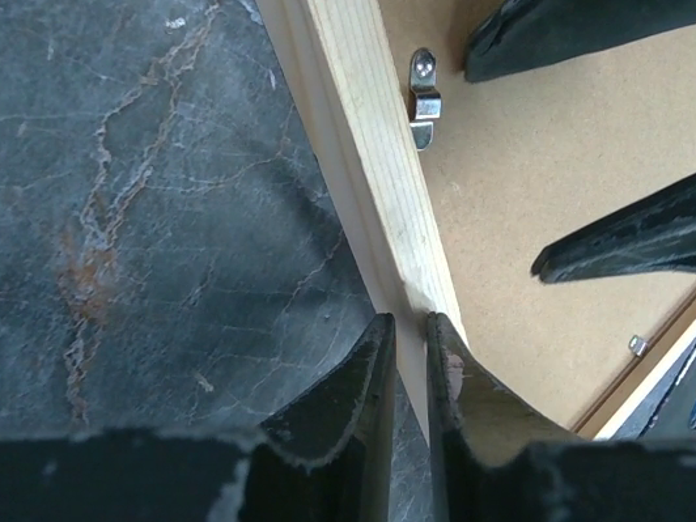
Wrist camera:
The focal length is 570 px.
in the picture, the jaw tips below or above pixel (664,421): above
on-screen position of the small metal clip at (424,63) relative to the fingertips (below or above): above
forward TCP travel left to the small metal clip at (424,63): 0.04 m
